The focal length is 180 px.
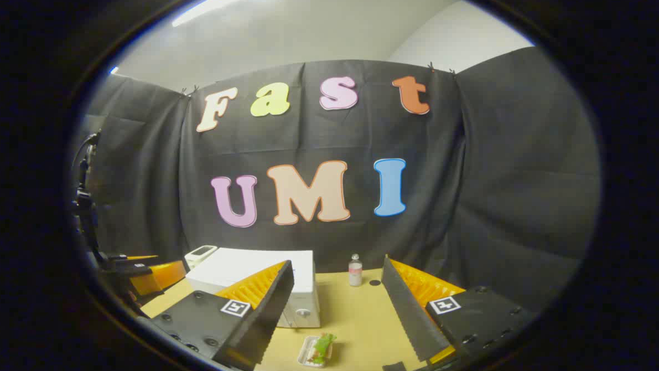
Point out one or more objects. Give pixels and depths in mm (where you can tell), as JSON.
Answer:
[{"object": "tabletop", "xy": [359, 317], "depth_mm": 493}, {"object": "microwave oven", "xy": [248, 269], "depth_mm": 502}, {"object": "small bottle", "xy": [356, 271], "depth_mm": 716}, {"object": "food", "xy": [318, 349]}]

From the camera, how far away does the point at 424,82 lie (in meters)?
0.773

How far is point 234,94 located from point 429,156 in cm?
114.2

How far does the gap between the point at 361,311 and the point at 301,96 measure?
1160 millimetres

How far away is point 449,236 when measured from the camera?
2.655 feet

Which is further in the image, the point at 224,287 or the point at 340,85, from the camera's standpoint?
the point at 340,85

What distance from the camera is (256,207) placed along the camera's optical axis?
2.729ft

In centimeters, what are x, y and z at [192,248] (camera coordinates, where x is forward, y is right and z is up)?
(84.3, -92.4, -46.6)

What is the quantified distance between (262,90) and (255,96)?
50 millimetres

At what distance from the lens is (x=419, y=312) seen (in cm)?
6.2

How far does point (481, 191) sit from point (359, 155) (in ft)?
2.139

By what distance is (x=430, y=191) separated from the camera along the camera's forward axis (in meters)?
0.788

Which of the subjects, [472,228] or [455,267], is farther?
[455,267]

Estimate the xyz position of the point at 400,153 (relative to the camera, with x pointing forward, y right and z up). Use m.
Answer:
(0.797, 0.345, 0.177)

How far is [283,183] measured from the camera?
81.3 centimetres

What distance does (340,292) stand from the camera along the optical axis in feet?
2.232

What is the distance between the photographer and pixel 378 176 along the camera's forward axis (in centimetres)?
80.8
